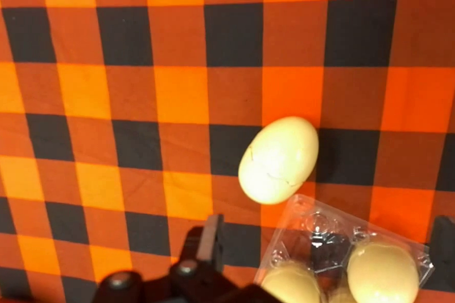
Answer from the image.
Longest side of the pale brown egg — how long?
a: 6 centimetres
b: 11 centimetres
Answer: a
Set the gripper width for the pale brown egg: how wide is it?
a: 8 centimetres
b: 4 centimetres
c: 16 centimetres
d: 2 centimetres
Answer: b
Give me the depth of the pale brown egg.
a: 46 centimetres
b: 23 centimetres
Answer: b
